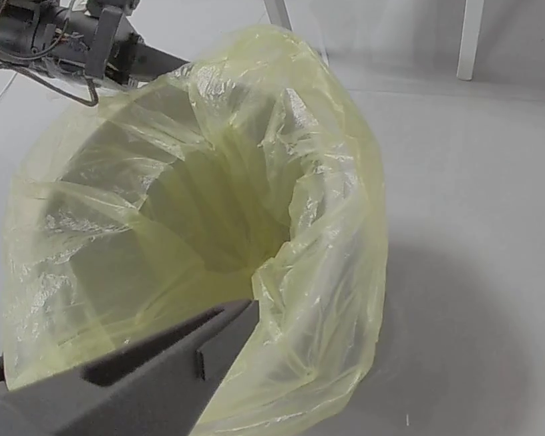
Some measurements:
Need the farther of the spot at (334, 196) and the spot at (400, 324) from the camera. the spot at (400, 324)
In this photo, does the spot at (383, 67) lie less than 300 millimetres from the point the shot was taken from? nope
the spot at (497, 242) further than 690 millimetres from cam nope
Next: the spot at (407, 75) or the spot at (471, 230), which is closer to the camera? the spot at (471, 230)
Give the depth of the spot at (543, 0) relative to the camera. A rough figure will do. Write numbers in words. four hundred seventy-two millimetres
